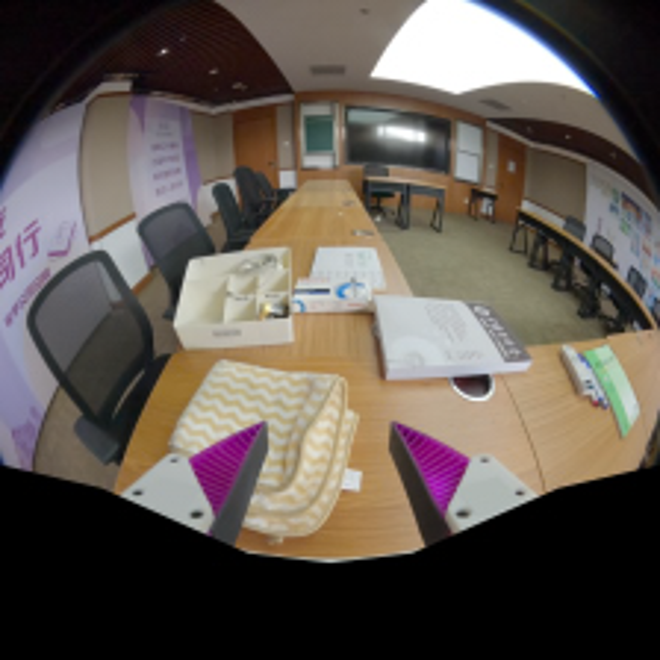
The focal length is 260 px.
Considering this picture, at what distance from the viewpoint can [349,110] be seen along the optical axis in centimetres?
370.1

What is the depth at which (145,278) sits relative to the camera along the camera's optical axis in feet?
7.79

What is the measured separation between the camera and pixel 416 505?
0.09 meters

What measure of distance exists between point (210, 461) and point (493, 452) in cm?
33.6

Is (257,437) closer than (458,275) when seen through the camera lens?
Yes

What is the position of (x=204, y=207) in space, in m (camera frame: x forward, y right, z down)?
(3.936, -2.300, -2.222)

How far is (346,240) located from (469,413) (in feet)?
2.37

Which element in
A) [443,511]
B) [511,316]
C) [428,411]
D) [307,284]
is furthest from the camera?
[511,316]

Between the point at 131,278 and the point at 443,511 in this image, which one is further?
the point at 131,278

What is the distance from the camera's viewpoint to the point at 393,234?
11.050ft

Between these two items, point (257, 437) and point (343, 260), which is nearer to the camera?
point (257, 437)

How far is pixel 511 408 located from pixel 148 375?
1082mm

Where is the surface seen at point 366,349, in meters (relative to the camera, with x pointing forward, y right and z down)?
(0.433, 0.062, 0.034)

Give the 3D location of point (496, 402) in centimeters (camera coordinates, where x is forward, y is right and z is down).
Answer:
(32.8, 25.8, 11.3)

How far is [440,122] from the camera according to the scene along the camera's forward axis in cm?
371.9

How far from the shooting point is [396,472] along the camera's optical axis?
0.26 meters

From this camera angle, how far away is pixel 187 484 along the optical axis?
7.4 cm

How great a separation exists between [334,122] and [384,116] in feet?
3.42

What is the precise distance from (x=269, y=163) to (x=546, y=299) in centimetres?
537.0

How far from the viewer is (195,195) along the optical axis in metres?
3.54

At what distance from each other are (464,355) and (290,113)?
5627 millimetres

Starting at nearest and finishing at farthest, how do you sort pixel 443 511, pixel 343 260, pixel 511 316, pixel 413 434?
pixel 443 511
pixel 413 434
pixel 343 260
pixel 511 316

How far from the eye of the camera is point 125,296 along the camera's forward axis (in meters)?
0.69
